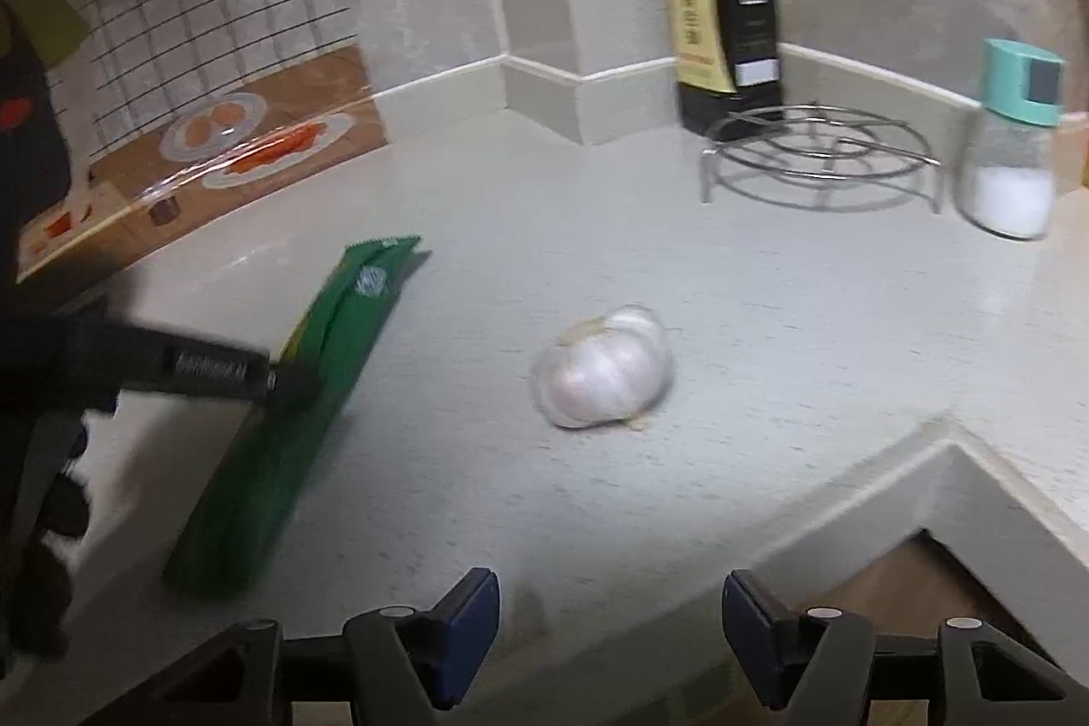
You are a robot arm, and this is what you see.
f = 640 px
**If the box drawn around the white garlic bulb is expanded until it covers the salt shaker too, which vertical edge of the box stays where it was, the left or right one?**
Left

**Which side of the white garlic bulb, right or left from the camera's view, can a gripper come in from sideways with no risk of bumping the salt shaker?**
Left

**If both were the same real size, which would look smaller in the photo: the white garlic bulb or the dark sauce bottle at (726, 23)?**
The dark sauce bottle

**Which half of the photo should I crop off to remove the dark sauce bottle at (726, 23), left or right?**
Right

